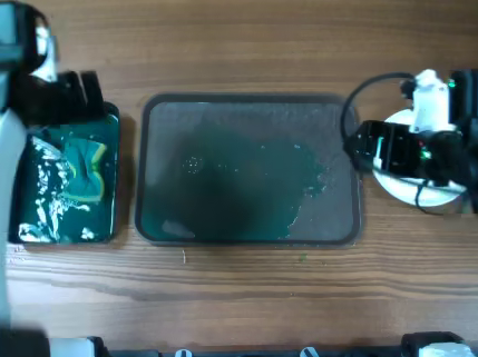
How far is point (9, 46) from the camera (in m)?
0.54
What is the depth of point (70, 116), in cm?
66.9
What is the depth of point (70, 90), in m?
0.67
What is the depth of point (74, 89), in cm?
66.8
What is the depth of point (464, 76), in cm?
54.1
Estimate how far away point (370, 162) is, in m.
0.65
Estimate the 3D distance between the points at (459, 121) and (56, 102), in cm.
47.3
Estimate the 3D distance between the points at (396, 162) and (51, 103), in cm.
43.0
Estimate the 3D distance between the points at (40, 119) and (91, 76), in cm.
11.1
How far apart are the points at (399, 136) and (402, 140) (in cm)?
0.8
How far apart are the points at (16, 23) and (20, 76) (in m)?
0.09
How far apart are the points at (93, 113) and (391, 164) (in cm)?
39.7
